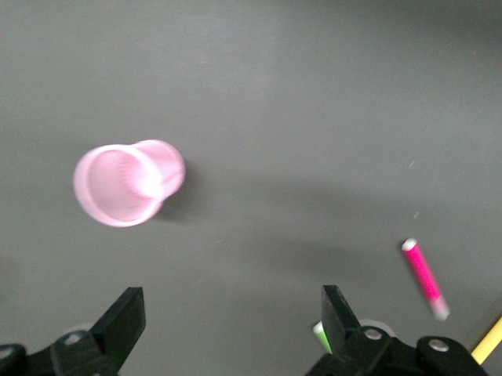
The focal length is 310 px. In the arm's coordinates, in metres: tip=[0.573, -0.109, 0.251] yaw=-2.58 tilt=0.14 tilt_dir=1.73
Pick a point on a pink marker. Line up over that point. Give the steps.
Pink marker: pixel (412, 250)
Going straight down, the gripper lands at: (256, 195)
Gap right in the picture ≈ 0.214 m
Gap up in the picture ≈ -0.077 m
Picture right, in the arm's axes = (cos(yaw), sin(yaw)) = (cos(-2.58), sin(-2.58)) = (-0.846, -0.533)
Picture up, in the arm's axes = (-sin(yaw), cos(yaw)) = (0.533, -0.846)
Move = gap right × picture right + gap up × picture up = 0.214 × (-0.846, -0.533) + (-0.077) × (0.533, -0.846) = (-0.222, -0.049) m
Goal = tip + move = (0.573, -0.109) + (-0.222, -0.049) = (0.351, -0.158) m
Length of the move = √((-0.222)² + (-0.049)²) = 0.227 m
Lined up before the move (within 0.02 m)? 0.227 ≥ 0.02, so no
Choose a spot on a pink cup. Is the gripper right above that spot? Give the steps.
Pink cup: pixel (122, 182)
Going straight down, the gripper lands at: (256, 195)
Gap right in the picture ≈ -0.177 m
Gap up in the picture ≈ 0.024 m
Picture right, in the arm's axes = (cos(yaw), sin(yaw)) = (cos(-2.58), sin(-2.58)) = (-0.846, -0.533)
Picture up, in the arm's axes = (-sin(yaw), cos(yaw)) = (0.533, -0.846)
Move = gap right × picture right + gap up × picture up = -0.177 × (-0.846, -0.533) + 0.024 × (0.533, -0.846) = (0.163, 0.074) m
Goal = tip + move = (0.573, -0.109) + (0.163, 0.074) = (0.736, -0.035) m
Length of the move = √(0.163² + 0.074²) = 0.179 m
Lined up (within 0.02 m)? 0.179 ≥ 0.02, so no
